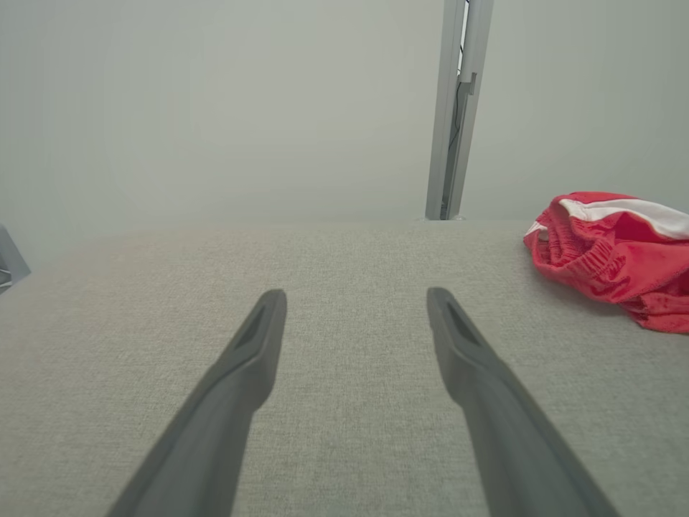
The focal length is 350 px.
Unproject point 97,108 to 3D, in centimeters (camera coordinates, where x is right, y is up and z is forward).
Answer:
(-43.4, 26.4, 63.7)

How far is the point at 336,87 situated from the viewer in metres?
0.606

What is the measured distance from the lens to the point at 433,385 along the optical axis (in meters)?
0.203

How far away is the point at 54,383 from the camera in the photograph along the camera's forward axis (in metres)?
0.225

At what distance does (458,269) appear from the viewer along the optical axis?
1.012 feet

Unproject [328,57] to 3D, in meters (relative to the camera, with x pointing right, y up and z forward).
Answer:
(-0.026, 0.329, 0.585)

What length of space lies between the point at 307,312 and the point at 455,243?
18.0cm

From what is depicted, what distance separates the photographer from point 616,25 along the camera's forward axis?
0.537m

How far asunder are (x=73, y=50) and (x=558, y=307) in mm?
794

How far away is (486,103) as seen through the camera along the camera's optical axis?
611 millimetres

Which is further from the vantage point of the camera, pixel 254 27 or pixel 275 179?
pixel 275 179

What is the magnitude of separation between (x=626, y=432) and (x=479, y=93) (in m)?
0.583

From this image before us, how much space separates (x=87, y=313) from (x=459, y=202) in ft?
2.049

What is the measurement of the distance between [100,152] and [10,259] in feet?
1.279

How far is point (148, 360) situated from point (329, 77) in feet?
1.735

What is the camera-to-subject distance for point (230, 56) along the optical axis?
0.590m

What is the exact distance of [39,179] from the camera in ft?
2.317

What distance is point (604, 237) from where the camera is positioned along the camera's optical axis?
0.898 feet

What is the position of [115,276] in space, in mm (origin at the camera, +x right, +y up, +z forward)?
(-215, -17, 337)

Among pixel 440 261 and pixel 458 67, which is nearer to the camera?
pixel 440 261

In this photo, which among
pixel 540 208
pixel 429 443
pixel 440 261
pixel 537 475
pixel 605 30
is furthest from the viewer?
pixel 540 208

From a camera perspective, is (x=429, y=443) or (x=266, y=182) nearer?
(x=429, y=443)

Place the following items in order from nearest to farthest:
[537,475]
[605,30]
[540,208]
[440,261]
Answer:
1. [537,475]
2. [440,261]
3. [605,30]
4. [540,208]
